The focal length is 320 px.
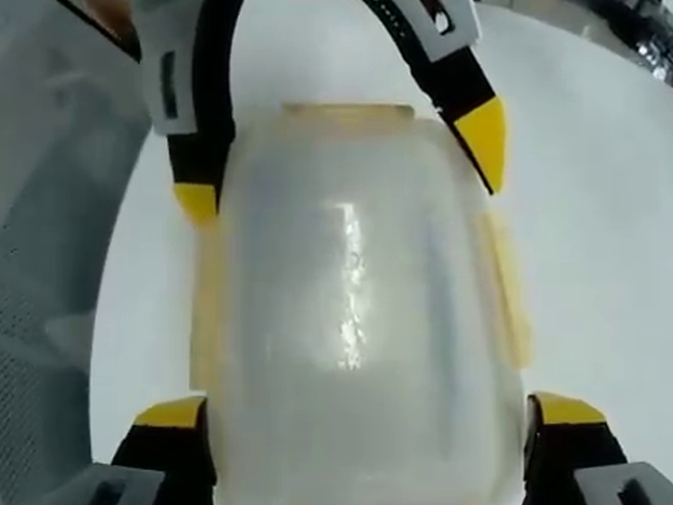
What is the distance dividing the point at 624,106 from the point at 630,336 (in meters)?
0.351

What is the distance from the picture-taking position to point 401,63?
27.0cm

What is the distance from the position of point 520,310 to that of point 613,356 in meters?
0.094

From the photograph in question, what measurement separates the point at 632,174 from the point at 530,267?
0.213m

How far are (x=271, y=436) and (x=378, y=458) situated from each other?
0.050 metres

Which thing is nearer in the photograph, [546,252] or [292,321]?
[292,321]

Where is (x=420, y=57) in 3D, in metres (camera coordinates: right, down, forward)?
(0.027, -0.067, 0.094)

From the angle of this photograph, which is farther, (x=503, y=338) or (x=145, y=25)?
(x=503, y=338)

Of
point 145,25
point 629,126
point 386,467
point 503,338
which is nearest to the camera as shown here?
point 145,25

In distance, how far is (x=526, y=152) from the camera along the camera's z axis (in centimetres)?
22.9

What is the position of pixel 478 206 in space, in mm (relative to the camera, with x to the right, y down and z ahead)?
(85, -28, 181)

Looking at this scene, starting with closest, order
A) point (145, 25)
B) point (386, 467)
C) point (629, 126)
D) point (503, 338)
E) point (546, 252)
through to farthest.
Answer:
point (145, 25) → point (386, 467) → point (503, 338) → point (546, 252) → point (629, 126)

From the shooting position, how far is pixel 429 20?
0.273ft

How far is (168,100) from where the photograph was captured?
0.344ft

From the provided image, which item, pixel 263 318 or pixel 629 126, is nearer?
pixel 263 318

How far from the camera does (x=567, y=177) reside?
0.221 metres

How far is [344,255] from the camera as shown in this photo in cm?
16.5

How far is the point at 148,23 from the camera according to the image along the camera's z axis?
7.8cm

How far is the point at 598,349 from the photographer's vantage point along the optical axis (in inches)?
6.43

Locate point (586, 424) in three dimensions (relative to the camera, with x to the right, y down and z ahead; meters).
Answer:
(0.072, 0.053, 0.065)

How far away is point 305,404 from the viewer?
0.138m

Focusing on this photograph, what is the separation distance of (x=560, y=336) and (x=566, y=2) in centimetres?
457.1

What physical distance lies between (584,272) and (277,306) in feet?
0.692
